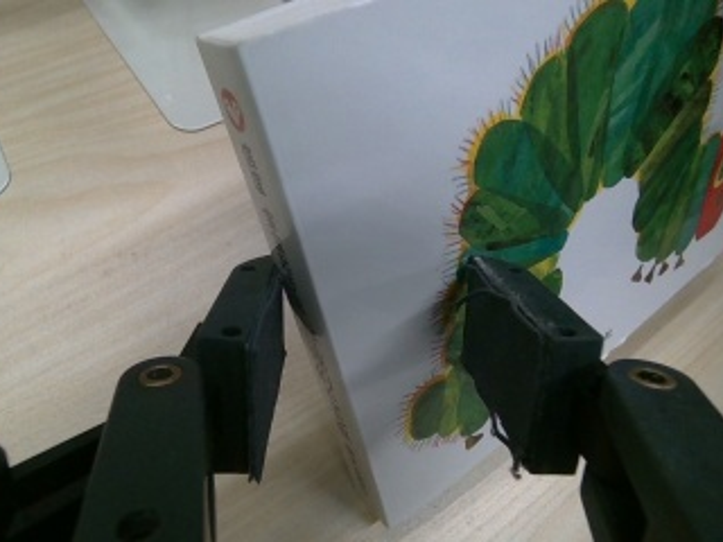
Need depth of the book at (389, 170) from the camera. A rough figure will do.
about 8 cm
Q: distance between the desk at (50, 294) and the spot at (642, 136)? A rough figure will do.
about 18 cm
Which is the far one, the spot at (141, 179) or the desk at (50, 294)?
the spot at (141, 179)
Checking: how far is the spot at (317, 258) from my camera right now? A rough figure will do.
about 8 cm
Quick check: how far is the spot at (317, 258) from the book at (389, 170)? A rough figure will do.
about 2 cm
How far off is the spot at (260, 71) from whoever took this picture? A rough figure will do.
about 6 cm
